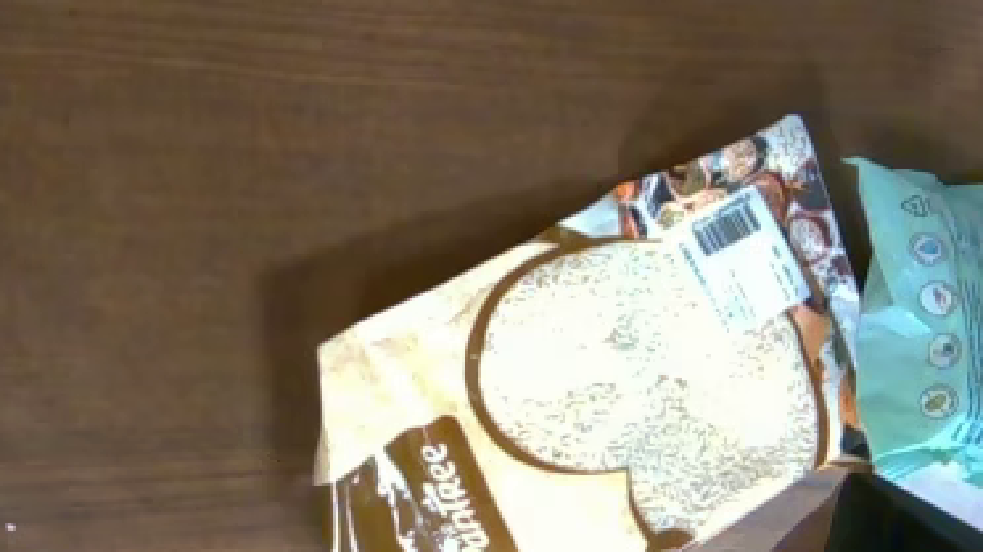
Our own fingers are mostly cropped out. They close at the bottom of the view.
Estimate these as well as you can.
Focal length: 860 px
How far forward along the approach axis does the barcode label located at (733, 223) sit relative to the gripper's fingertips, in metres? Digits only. 0.228
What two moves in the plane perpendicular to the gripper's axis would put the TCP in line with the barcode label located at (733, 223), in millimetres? right: 125 and down: 74
